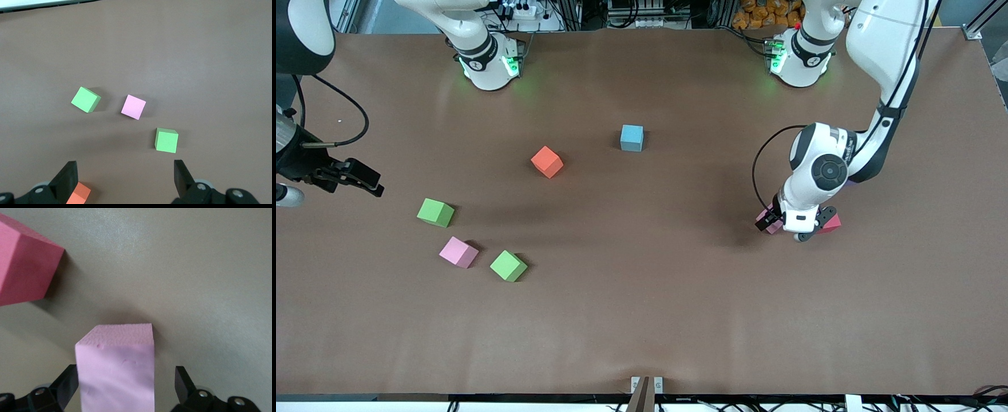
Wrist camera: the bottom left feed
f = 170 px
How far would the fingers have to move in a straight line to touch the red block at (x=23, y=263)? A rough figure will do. approximately 13 centimetres
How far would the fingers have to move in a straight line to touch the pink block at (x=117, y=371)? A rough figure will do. approximately 5 centimetres
